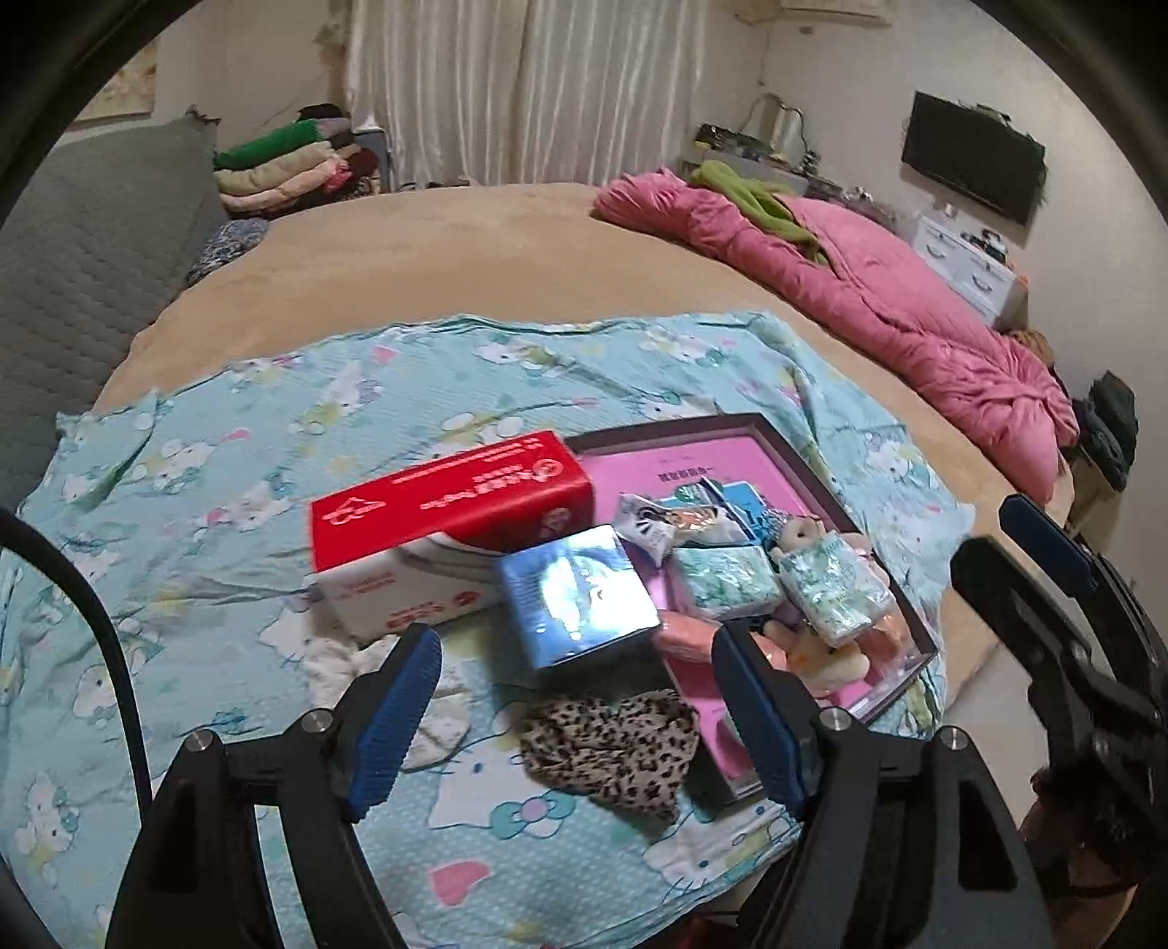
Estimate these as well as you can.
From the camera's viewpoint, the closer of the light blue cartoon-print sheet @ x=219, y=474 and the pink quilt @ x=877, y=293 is the light blue cartoon-print sheet.
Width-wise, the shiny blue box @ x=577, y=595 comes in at 7.6cm.
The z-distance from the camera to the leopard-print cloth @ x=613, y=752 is 23.3cm.
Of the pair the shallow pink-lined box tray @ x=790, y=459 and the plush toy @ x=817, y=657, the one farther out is the shallow pink-lined box tray.
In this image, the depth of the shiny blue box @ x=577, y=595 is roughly 24.7cm.
